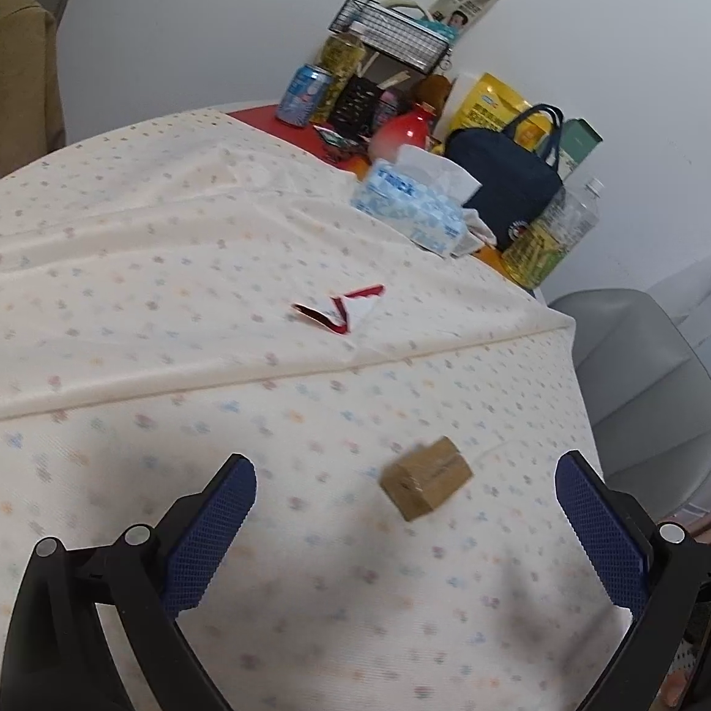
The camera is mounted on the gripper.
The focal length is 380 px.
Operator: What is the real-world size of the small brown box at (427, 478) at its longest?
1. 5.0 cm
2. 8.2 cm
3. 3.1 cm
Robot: 1
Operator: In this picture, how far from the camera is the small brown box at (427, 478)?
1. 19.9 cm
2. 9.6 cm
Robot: 1
